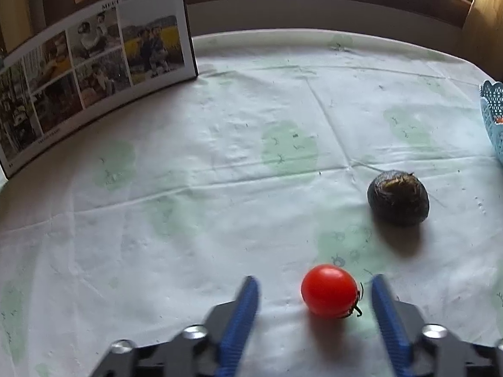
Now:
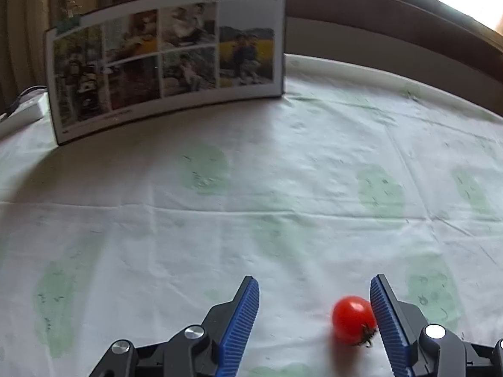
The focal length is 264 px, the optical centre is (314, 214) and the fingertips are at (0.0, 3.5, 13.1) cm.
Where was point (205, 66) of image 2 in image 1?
[116, 68]
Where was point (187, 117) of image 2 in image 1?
[108, 121]
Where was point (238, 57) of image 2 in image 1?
[144, 51]
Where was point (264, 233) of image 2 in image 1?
[159, 214]
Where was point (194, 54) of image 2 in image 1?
[103, 60]
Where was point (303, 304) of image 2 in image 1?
[192, 281]
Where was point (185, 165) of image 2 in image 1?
[100, 166]
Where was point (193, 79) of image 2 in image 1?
[107, 84]
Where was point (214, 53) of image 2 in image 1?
[121, 54]
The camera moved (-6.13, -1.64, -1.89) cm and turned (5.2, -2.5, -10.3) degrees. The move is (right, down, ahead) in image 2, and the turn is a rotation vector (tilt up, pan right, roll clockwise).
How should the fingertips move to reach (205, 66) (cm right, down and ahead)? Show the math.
Match in image 1: (116, 68)
Lens distortion: too large to triangulate
Depth ≈ 24.1 cm
Right of the camera ≈ -12.2 cm
Down from the camera ≈ -16.5 cm
From the fingertips = (right, down, depth) - fingertips = (-12.2, -16.5, 24.1) - (0.0, 3.5, 13.1) = (-12.2, -20.0, 11.0) cm
Between the fingers? no
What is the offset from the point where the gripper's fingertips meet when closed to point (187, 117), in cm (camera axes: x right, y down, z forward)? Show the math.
Match in image 1: (108, 121)
Lens distortion: too large to triangulate
Depth ≈ 24.8 cm
Right of the camera ≈ -13.7 cm
Down from the camera ≈ -10.5 cm
From the fingertips = (right, down, depth) - fingertips = (-13.7, -10.5, 24.8) - (0.0, 3.5, 13.1) = (-13.7, -14.0, 11.7) cm
Between the fingers? no
